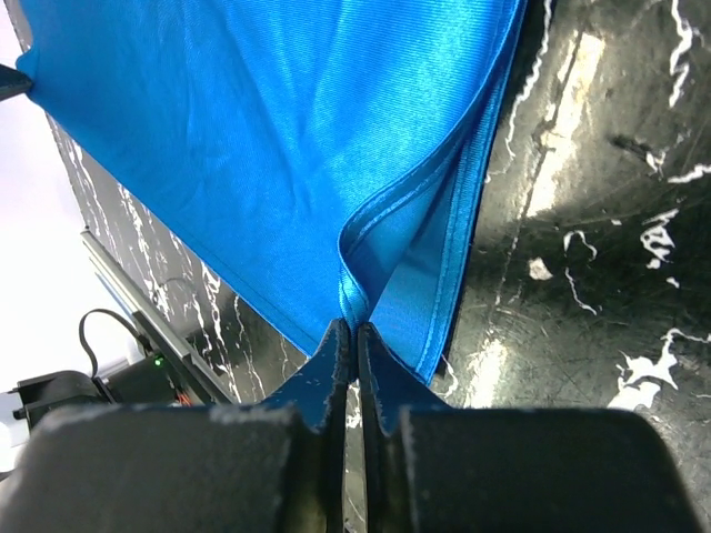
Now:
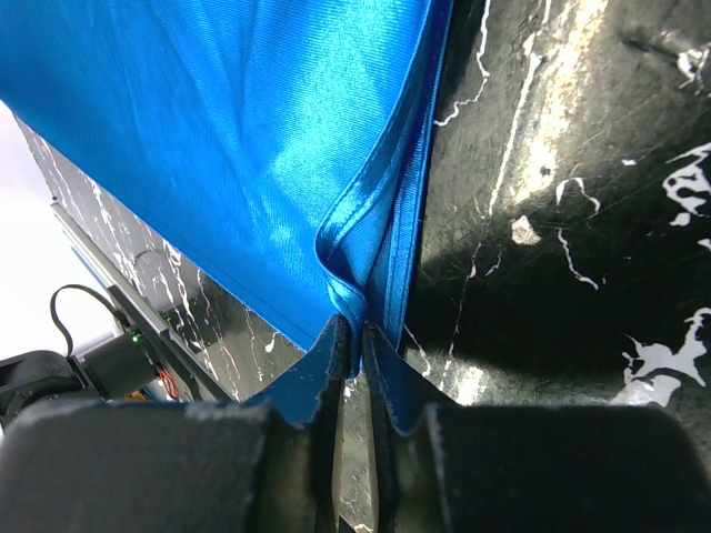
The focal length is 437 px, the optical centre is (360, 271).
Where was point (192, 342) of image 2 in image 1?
[218, 366]
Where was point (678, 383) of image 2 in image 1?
[658, 388]
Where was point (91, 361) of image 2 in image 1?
[115, 382]
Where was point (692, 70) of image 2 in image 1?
[656, 165]
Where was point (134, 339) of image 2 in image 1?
[157, 362]
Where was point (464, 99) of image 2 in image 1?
[496, 170]
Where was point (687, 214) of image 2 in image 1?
[658, 260]
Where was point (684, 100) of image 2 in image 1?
[652, 183]
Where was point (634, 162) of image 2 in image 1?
[620, 223]
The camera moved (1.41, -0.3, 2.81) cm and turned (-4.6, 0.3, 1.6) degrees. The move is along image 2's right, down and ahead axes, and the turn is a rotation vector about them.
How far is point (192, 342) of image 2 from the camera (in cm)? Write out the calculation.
Match in image 1: (218, 366)
Lens distortion: small
Corrected for the turn = (218, 366) rotated by (4.6, -0.3, -1.6) degrees = (220, 334)
Disparity in x = 220 - 192 = 28 px
Pixels from centre = 220 - 360 = -140 px
Depth = (focal length * move right - pixels from centre * move ahead) / disparity = (437 * 1.41 - (-140) * 2.81) / 28 = (616.17 - (-393.4)) / 28 = 1009.57 / 28 = 36.1 cm
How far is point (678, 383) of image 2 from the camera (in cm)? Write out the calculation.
Match in image 1: (658, 388)
Lens distortion: small
Corrected for the turn = (658, 388) rotated by (4.6, -0.3, -1.6) degrees = (652, 343)
Disparity in y = 343 - 383 = -40 px
Pixels from centre = 343 - 271 = 72 px
Depth = (focal length * move down - pixels from centre * move ahead) / disparity = (437 * (-0.3) - 72 * 2.81) / (-40) = (-131.1 - 202.32) / (-40) = -333.42 / (-40) = 8.3 cm
